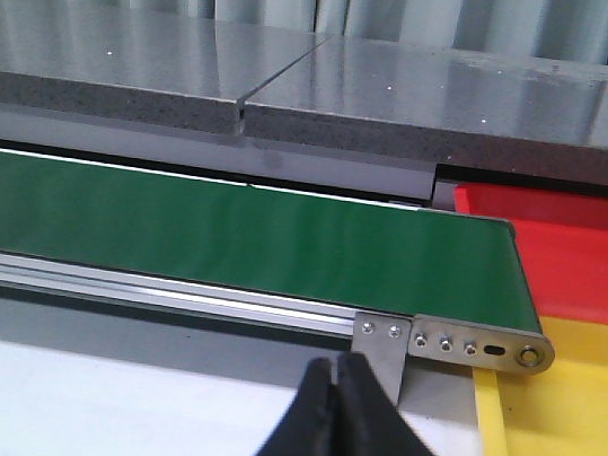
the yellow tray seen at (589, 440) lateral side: right
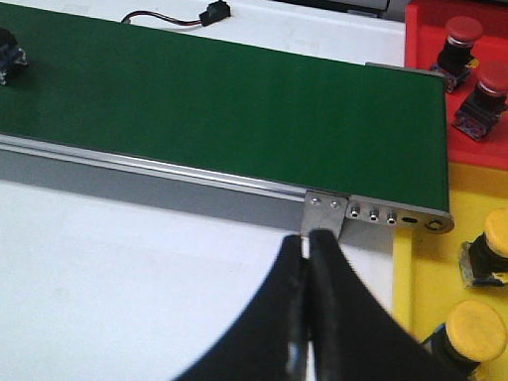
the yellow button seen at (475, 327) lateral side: right
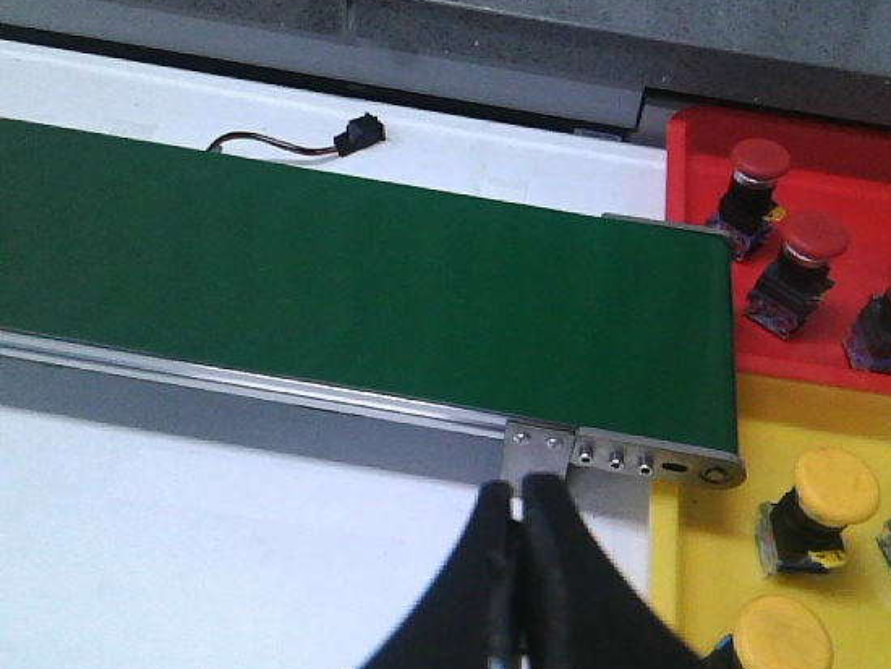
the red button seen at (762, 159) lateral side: right
